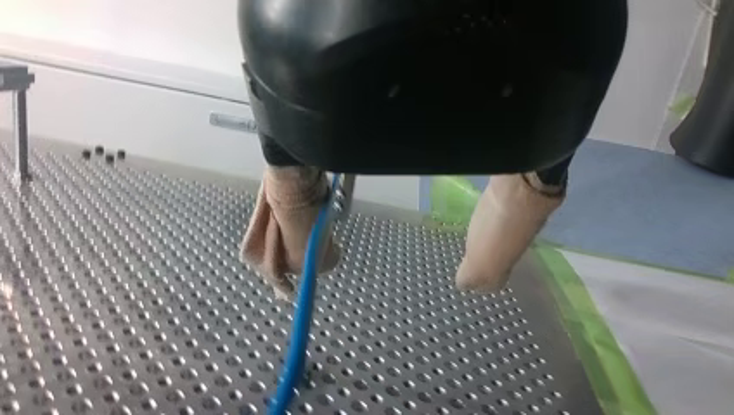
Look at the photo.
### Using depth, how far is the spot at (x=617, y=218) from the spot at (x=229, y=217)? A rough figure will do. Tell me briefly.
Best guess: 589 millimeters.

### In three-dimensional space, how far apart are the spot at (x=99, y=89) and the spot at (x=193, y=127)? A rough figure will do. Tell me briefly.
The distance is about 208 millimeters.

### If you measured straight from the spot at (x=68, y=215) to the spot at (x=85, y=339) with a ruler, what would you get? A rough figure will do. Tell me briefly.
Around 210 millimeters, point to point.

